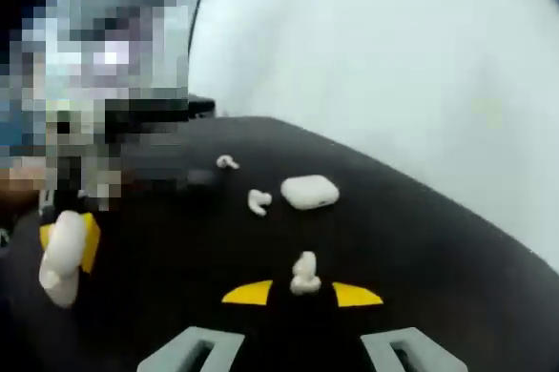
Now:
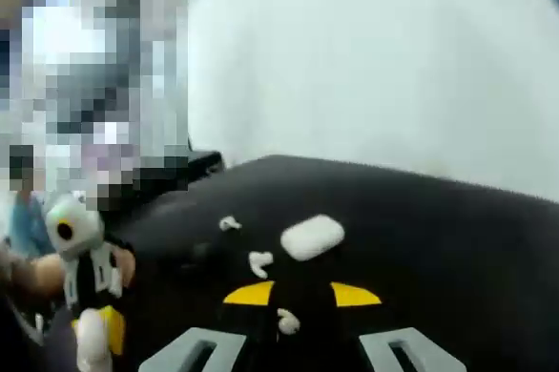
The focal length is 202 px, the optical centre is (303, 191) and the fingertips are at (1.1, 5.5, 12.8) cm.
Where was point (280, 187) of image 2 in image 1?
[278, 145]
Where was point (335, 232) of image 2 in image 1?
[331, 192]
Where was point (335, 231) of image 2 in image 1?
[331, 191]
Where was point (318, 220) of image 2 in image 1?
[316, 179]
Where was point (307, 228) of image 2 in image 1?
[306, 183]
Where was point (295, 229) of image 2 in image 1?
[294, 181]
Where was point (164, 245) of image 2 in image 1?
[158, 167]
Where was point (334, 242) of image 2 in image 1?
[330, 200]
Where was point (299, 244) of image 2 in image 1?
[297, 194]
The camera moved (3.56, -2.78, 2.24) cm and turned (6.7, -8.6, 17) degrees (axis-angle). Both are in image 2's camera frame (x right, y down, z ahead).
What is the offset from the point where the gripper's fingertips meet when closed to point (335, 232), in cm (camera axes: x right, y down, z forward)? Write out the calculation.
Same point in image 1: (331, 192)
Lens distortion: small
With the camera's turn undone = (331, 192) rotated by (-6.7, 8.6, -17) degrees = (365, 203)
Shift in x = 365 - 335 = 30 px
Pixels from centre = 365 - 303 = 62 px
Depth = (focal length * move right - pixels from centre * move ahead) / shift = (202 * 3.56 - 62 * 2.24) / 30 = (719.12 - 138.88) / 30 = 580.24 / 30 = 19.3 cm
Right of the camera = (x - centre x) * depth / focal length = (335 - 303) * 19.3 / 202 = 3.1 cm
Down from the camera = (y - centre y) * depth / focal length = (232 - 191) * 19.3 / 202 = 3.9 cm
Offset = (right, down, depth) - fingertips = (3.1, 3.9, 19.3) - (1.1, 5.5, 12.8) = (2.0, -1.6, 6.5) cm
Between the fingers? no
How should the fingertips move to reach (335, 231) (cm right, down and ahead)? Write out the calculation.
Same point in image 1: (331, 191)
Lens distortion: small
With the camera's turn undone = (331, 191) rotated by (-6.7, 8.6, -17) degrees = (365, 202)
Shift in x = 365 - 335 = 30 px
Pixels from centre = 365 - 303 = 62 px
Depth = (focal length * move right - pixels from centre * move ahead) / shift = (202 * 3.56 - 62 * 2.24) / 30 = (719.12 - 138.88) / 30 = 580.24 / 30 = 19.3 cm
Right of the camera = (x - centre x) * depth / focal length = (335 - 303) * 19.3 / 202 = 3.1 cm
Down from the camera = (y - centre y) * depth / focal length = (231 - 191) * 19.3 / 202 = 3.8 cm
Offset = (right, down, depth) - fingertips = (3.1, 3.8, 19.3) - (1.1, 5.5, 12.8) = (2.0, -1.7, 6.5) cm
Between the fingers? no
